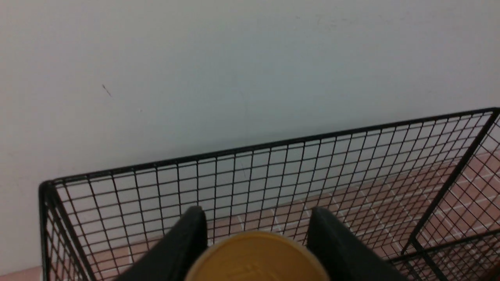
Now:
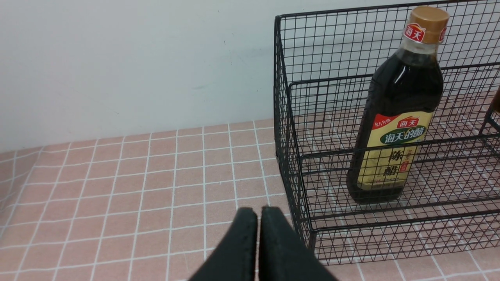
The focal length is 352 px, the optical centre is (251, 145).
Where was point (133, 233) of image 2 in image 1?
out of view
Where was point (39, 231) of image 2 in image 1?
out of view
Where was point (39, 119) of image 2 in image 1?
out of view
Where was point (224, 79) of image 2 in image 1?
[16, 216]
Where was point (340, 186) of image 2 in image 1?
out of view
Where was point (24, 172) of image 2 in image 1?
out of view
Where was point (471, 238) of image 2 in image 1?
out of view
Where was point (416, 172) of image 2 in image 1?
out of view
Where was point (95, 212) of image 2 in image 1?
out of view
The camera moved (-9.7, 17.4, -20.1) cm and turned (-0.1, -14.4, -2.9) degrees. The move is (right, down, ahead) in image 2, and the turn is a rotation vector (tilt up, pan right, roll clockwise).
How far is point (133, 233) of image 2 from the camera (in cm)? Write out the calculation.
Match in image 1: out of view, so can't triangulate
Estimated depth: about 49.6 cm
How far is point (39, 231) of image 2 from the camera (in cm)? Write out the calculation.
Match in image 1: out of view, so can't triangulate
Estimated depth: about 50.5 cm
